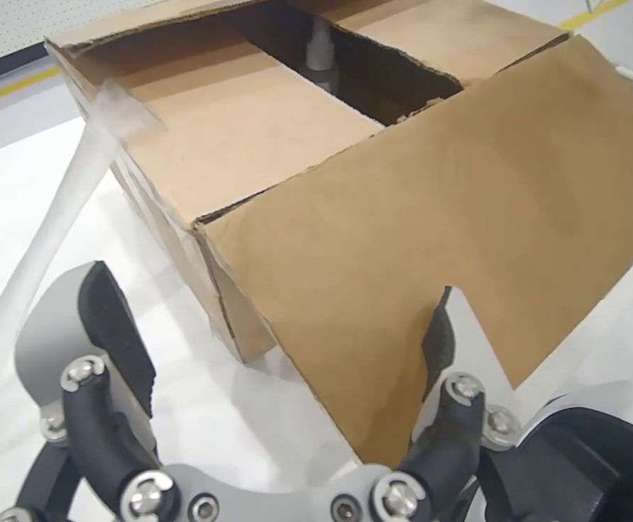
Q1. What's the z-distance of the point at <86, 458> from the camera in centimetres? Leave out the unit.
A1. 6.3

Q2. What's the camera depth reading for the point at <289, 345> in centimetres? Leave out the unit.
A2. 12.1

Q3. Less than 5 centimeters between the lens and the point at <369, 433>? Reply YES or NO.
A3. NO

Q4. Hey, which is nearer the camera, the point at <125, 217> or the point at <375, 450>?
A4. point at <375, 450>

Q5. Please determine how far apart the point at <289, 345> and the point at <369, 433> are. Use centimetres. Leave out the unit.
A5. 4.0

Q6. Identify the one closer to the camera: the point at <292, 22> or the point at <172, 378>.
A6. point at <172, 378>

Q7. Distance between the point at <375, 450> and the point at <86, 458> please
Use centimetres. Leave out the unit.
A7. 9.0

